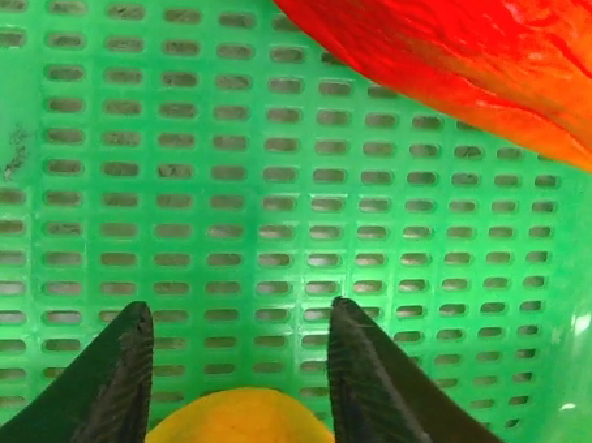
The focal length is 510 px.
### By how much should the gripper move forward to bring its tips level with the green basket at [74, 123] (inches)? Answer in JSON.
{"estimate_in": 1.1}

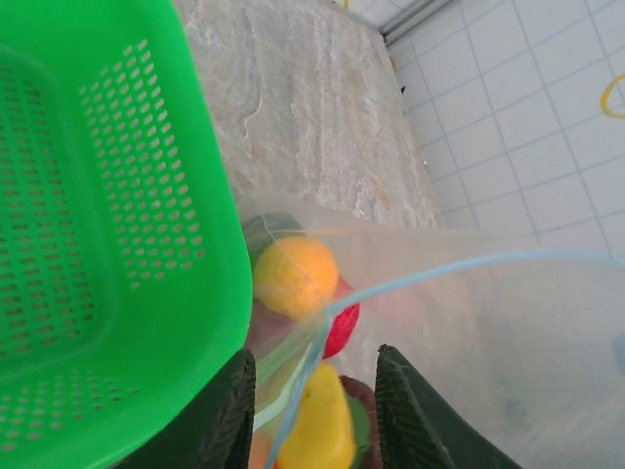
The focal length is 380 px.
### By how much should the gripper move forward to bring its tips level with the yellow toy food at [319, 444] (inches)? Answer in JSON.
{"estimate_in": 2.3}

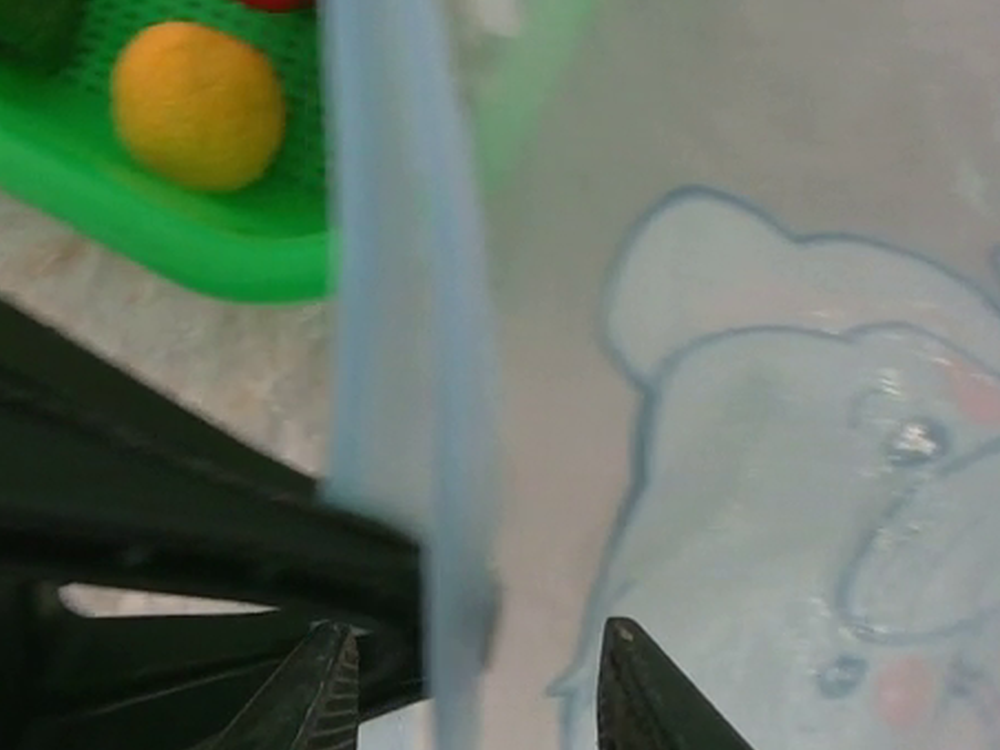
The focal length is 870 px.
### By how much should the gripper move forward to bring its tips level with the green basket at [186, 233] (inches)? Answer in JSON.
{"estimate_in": 5.4}

